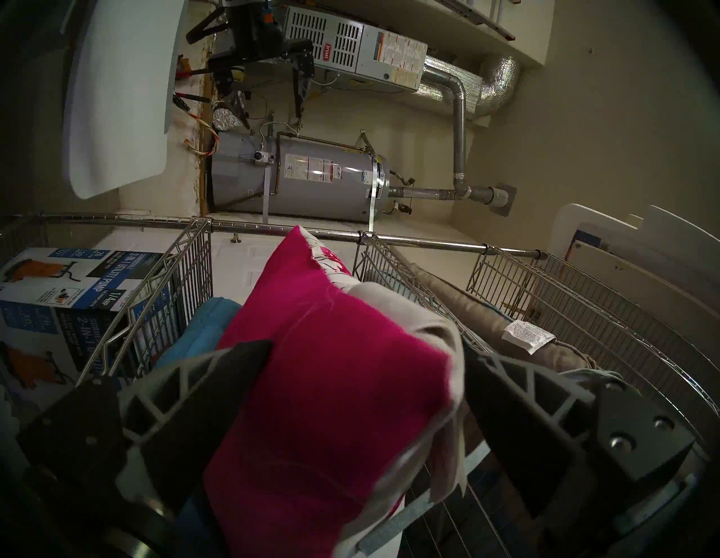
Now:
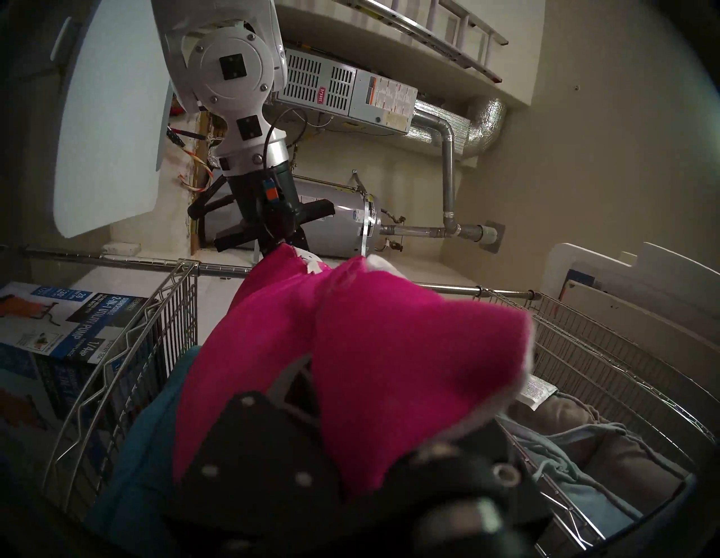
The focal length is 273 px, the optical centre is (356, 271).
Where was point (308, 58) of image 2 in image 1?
[312, 15]
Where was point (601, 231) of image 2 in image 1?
[613, 196]
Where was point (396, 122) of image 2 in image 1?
[405, 78]
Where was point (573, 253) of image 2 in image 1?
[581, 214]
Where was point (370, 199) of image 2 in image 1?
[379, 160]
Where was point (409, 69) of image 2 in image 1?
[418, 24]
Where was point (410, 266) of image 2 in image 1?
[418, 229]
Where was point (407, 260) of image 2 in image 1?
[415, 224]
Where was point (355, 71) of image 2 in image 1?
[361, 27]
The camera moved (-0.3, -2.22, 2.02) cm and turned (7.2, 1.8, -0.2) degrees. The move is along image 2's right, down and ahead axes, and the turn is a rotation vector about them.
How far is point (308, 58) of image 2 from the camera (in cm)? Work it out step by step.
Match in image 1: (312, 15)
Lens distortion: too large to triangulate
Estimated depth ≈ 164.7 cm
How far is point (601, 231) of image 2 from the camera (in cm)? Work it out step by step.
Match in image 1: (613, 196)
Lens distortion: too large to triangulate
Estimated depth ≈ 162.8 cm
